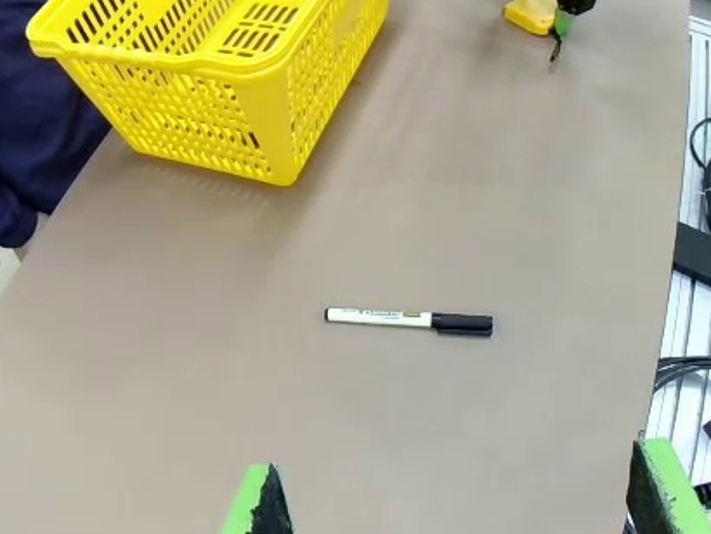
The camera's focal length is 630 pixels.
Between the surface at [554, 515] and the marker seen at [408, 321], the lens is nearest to the surface at [554, 515].
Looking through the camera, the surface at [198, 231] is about 57.7 cm away.
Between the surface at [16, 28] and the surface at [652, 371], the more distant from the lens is the surface at [16, 28].
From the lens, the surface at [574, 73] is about 64.2 cm away.
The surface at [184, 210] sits 59.1 cm from the camera.
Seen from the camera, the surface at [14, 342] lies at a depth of 53.7 cm.
